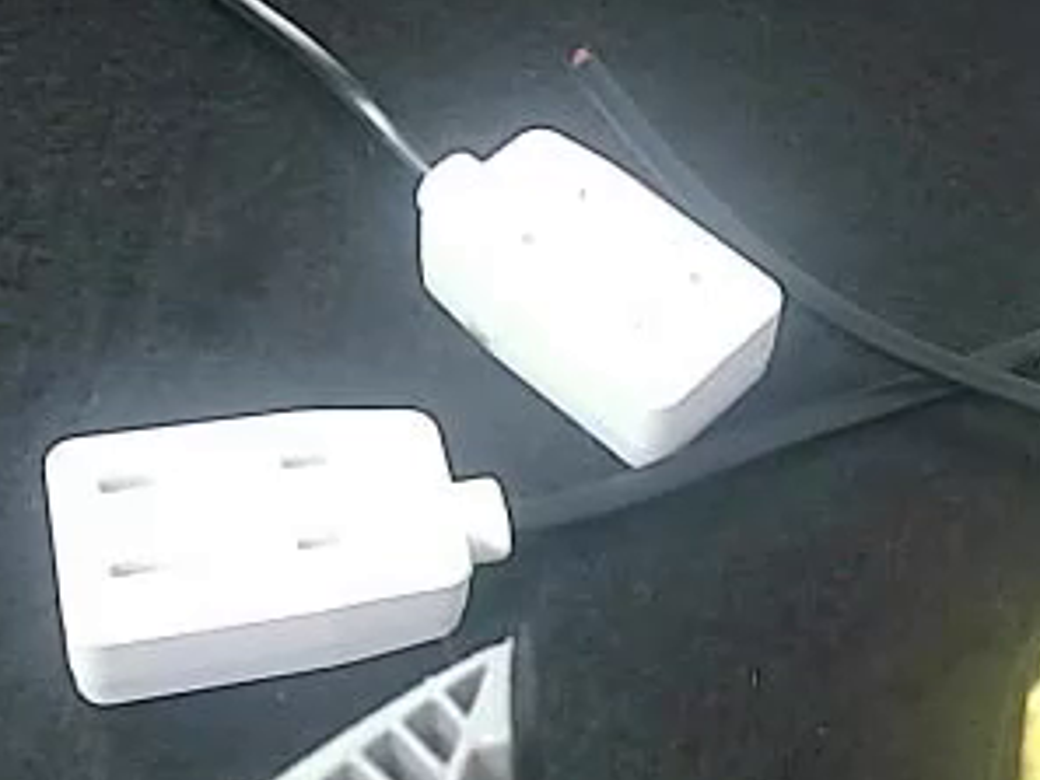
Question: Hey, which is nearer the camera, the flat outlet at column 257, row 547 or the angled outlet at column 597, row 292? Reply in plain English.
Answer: Checking the flat outlet at column 257, row 547 against the angled outlet at column 597, row 292, the one with less depth is the flat outlet.

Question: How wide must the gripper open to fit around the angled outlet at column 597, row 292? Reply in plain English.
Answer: Measured across, the angled outlet at column 597, row 292 comes to 3.3 cm.

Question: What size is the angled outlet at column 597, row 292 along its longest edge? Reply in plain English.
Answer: The real-world length of the angled outlet at column 597, row 292 comes to approximately 5.6 cm.

